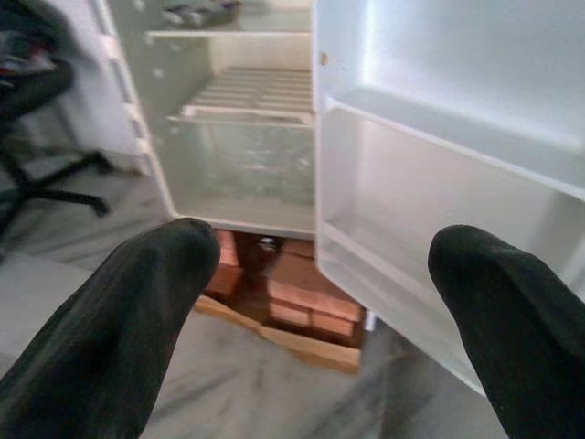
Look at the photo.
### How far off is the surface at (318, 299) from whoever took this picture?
Around 31.0 inches.

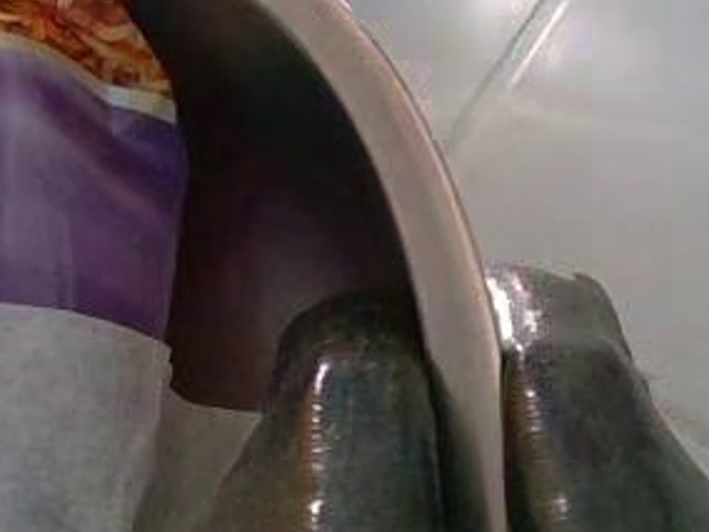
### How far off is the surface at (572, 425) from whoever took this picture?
Around 2.7 inches.

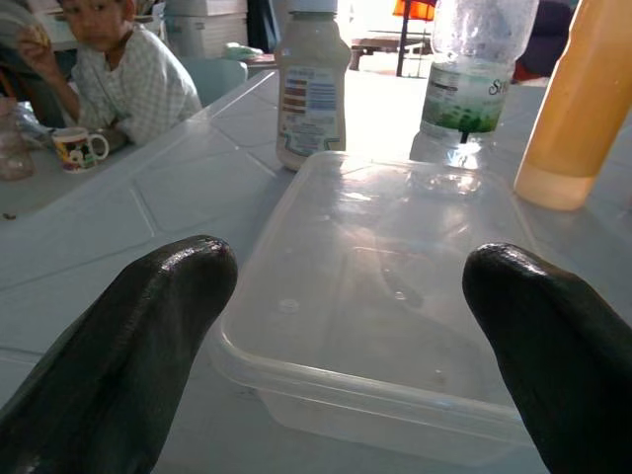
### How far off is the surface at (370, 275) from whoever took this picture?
Around 8.8 inches.

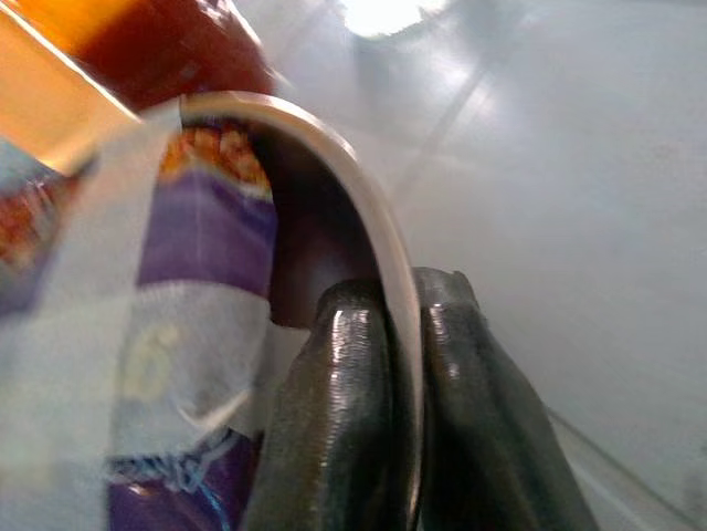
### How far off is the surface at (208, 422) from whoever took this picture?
Around 3.1 inches.

